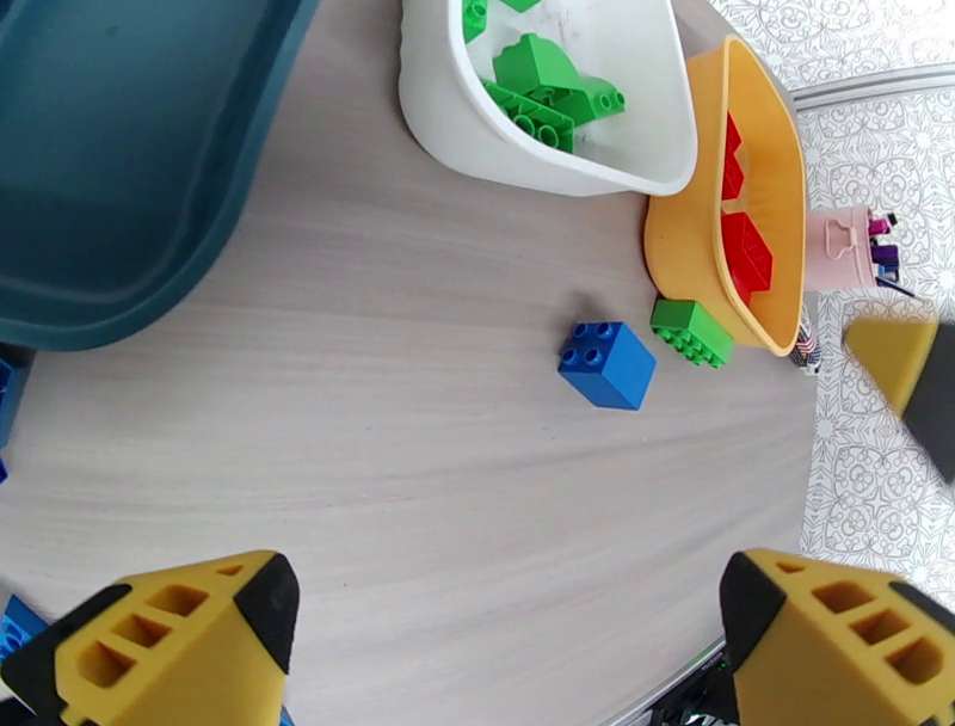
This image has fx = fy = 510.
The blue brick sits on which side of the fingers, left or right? right
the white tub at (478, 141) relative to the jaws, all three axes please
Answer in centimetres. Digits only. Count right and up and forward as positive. [-0.6, +7.3, +14.1]
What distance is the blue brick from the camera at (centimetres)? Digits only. 24.7
